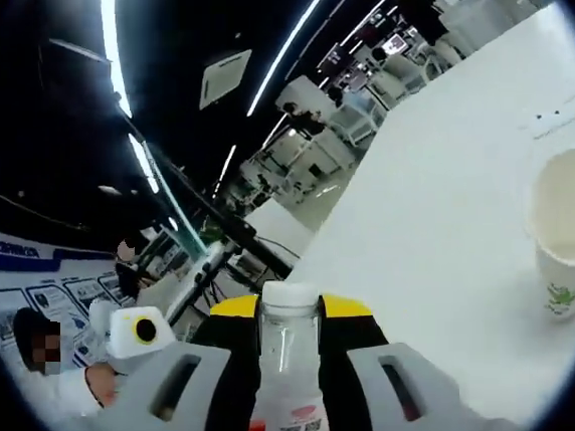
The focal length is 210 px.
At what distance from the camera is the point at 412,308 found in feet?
0.516

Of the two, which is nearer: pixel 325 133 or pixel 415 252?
pixel 415 252

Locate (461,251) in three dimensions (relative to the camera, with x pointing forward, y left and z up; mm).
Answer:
(148, -164, -38)

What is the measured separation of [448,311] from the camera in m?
0.122

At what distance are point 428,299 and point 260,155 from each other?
17.041 ft

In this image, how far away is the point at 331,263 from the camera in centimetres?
34.1

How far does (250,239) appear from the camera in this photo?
0.519m

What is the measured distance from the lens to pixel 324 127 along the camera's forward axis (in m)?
3.168

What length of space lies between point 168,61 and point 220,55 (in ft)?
2.708

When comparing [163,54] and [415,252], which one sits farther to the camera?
[163,54]

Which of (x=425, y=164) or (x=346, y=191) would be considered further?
(x=346, y=191)

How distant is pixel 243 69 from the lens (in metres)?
2.817

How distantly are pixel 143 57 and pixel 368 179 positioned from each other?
2.433 metres

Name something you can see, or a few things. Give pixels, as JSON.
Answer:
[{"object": "paper cup", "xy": [565, 237]}]

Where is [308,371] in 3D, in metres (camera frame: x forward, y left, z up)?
(0.189, -0.023, -0.175)

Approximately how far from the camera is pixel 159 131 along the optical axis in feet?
8.823

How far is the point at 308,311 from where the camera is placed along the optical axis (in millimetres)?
111

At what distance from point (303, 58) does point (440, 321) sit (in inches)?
239.99
